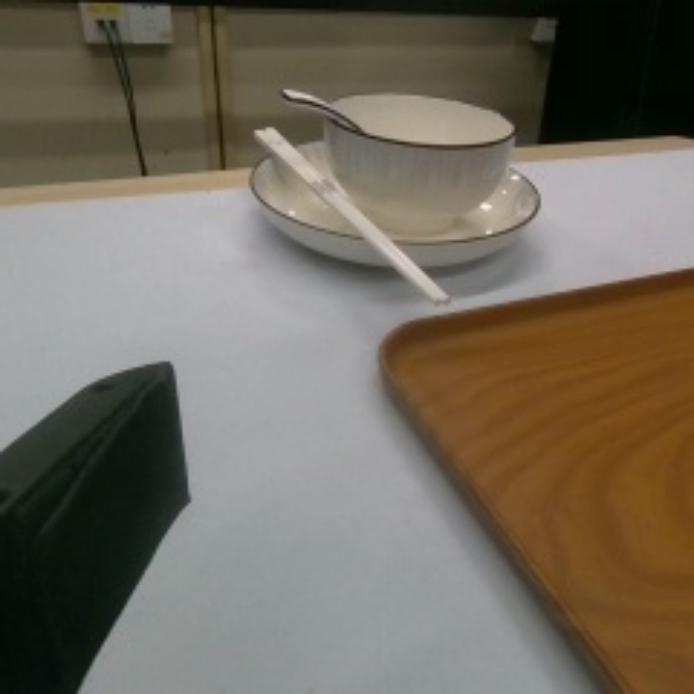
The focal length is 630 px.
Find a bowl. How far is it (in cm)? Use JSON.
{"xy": [423, 166], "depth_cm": 33.2}
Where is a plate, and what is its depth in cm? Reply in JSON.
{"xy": [516, 209], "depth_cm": 39.5}
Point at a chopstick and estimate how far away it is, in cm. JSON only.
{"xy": [325, 186], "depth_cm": 36.5}
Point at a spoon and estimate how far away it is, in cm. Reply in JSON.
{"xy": [302, 99], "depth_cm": 33.0}
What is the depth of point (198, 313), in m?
0.31
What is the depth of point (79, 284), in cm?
31.8
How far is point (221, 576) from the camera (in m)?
0.19
